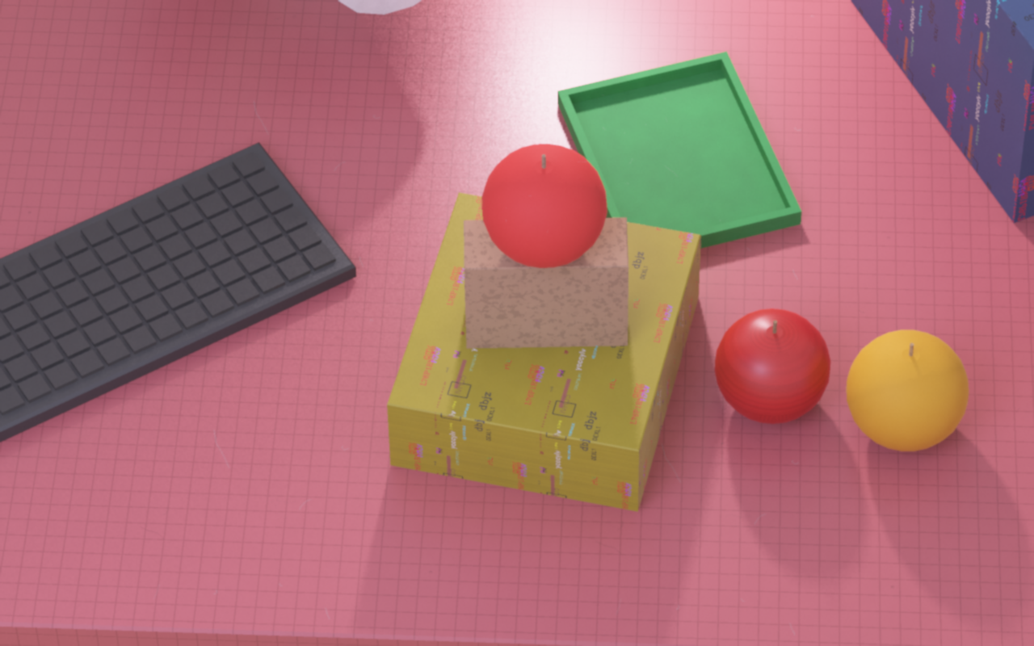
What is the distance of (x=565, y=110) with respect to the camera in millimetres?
2815

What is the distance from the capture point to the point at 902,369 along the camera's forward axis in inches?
102.17

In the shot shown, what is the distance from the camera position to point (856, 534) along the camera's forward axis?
8.530ft

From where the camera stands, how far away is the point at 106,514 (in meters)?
2.617

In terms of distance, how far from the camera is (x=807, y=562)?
2.587 m

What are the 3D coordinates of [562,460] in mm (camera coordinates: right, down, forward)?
(28, 85, 2591)

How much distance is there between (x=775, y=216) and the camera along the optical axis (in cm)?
275.2

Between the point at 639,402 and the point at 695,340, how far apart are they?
0.412 feet

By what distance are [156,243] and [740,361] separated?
0.405m

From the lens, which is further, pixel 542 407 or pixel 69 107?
pixel 69 107

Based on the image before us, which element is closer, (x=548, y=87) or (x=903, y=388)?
(x=903, y=388)

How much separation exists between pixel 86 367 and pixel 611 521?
1.159ft

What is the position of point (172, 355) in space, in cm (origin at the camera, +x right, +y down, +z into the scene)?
(-22.2, 2.1, 268.8)

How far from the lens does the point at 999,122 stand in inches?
107.32

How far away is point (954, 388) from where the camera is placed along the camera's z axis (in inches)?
102.39

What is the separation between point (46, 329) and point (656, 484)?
40.9cm
